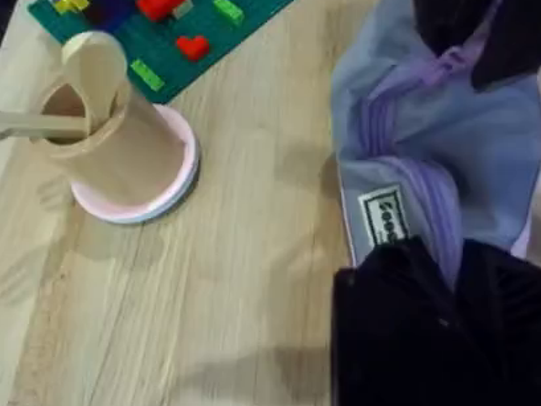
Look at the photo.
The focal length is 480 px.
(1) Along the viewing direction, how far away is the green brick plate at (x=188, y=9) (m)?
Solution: I'd estimate 0.360 m.
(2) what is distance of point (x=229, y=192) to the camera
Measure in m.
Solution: Roughly 0.297 m.
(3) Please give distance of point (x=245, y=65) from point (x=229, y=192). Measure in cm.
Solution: It comes to 9.6 cm.
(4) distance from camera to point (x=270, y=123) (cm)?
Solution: The depth is 31.1 cm.
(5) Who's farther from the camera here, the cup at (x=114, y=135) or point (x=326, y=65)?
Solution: Point (x=326, y=65), by depth.
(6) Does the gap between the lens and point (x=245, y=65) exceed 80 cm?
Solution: no
